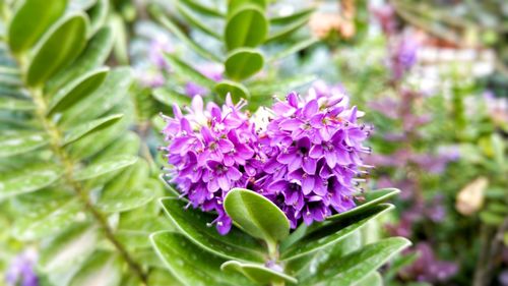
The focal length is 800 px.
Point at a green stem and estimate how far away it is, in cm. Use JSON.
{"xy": [77, 185], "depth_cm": 36.6}
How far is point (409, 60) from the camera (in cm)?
48.2
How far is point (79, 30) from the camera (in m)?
0.34
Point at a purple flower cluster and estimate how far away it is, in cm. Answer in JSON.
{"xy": [269, 155], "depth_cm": 27.8}
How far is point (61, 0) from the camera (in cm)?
35.2
